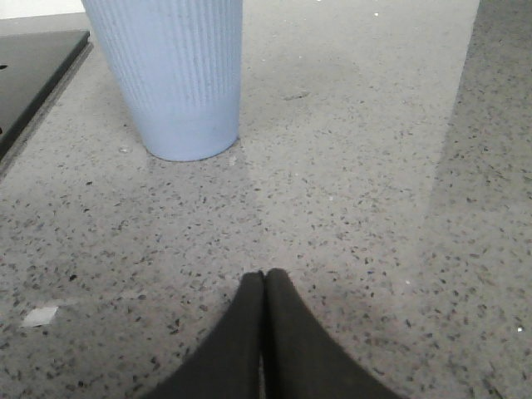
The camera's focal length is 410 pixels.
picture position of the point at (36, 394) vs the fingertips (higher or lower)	Lower.
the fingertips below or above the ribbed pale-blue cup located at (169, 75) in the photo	Below.
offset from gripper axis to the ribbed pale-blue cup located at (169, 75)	Left 0.05m and up 0.05m.
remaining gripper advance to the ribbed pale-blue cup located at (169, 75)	0.10m.
